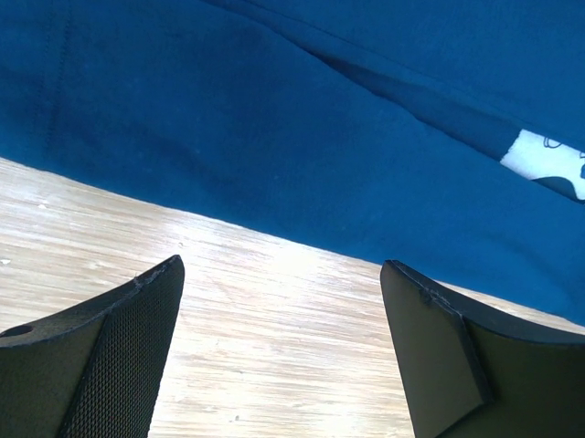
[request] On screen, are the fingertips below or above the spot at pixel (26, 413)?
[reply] above
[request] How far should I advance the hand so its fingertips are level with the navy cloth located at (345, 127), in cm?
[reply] 8.3
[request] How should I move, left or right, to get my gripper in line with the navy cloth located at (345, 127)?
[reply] right
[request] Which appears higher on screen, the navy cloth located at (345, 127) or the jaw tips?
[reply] the navy cloth located at (345, 127)
